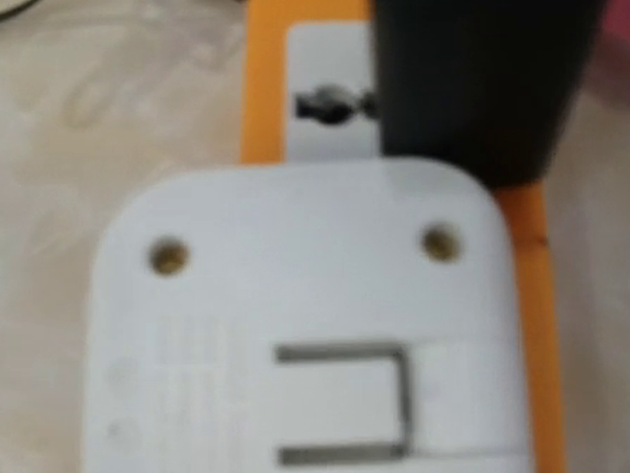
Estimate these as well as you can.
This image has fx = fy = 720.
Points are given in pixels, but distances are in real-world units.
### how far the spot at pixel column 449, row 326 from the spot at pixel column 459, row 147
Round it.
Straight line: 1 inch.

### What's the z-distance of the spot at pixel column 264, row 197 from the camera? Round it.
Approximately 4 inches.

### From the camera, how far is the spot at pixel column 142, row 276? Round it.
It's about 4 inches away.

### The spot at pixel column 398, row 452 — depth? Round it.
Roughly 3 inches from the viewpoint.

